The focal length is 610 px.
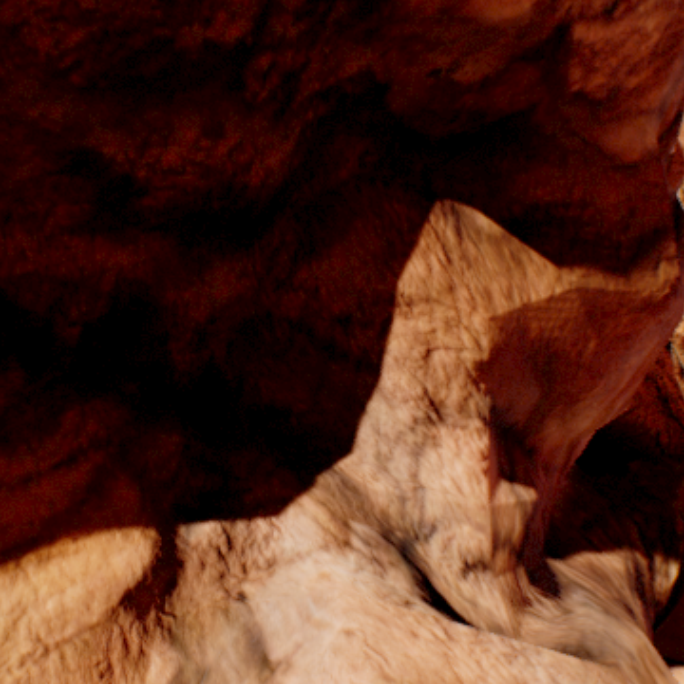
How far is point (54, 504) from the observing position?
8.20 ft

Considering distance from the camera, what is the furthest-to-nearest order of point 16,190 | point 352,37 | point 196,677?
point 352,37 > point 16,190 > point 196,677

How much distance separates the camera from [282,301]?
12.6 feet

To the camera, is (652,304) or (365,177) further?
(652,304)

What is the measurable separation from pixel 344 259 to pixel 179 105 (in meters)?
1.38

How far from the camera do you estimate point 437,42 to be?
155 inches

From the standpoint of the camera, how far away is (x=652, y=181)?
208 inches

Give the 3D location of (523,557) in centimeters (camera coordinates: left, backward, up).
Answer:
(-115, -431, -141)

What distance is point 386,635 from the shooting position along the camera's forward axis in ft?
9.24

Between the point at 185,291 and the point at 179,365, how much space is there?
1.55 ft

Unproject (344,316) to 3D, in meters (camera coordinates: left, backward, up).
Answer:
(0.01, -3.93, 0.17)

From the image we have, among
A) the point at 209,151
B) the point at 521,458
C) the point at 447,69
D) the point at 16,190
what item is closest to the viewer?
the point at 16,190

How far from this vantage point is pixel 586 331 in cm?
497

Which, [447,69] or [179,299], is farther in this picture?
[447,69]

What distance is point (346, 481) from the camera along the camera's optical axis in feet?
11.3

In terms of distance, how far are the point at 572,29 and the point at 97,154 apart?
3235 millimetres

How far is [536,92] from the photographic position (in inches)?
174

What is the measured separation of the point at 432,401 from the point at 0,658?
8.74ft

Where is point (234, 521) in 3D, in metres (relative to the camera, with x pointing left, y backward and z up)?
(0.54, -2.94, -0.87)

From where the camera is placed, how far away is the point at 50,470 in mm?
2518

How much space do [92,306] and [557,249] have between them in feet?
11.0

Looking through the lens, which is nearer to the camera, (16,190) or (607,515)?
(16,190)

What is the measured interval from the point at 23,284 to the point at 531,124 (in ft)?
12.2
